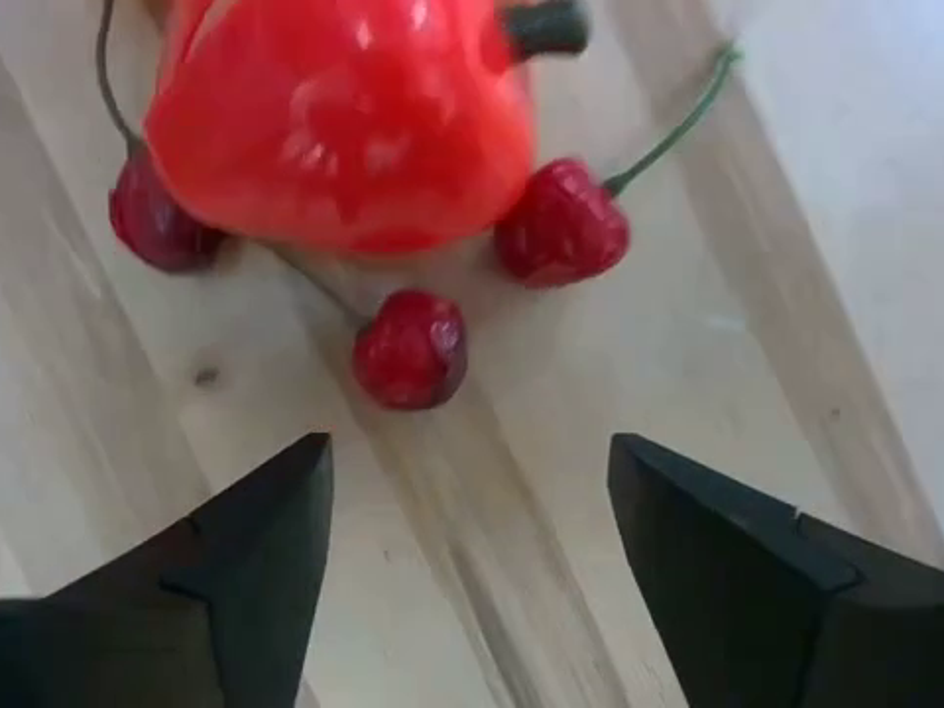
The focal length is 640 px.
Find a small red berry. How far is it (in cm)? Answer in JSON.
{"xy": [158, 229], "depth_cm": 11.3}
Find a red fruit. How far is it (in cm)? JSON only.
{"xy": [412, 345], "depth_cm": 11.0}
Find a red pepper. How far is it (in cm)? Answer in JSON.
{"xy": [341, 134], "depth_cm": 8.1}
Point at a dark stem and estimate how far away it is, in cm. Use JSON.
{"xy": [730, 56], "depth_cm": 12.6}
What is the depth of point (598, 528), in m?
0.131
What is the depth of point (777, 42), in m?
0.126
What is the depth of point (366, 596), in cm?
13.2
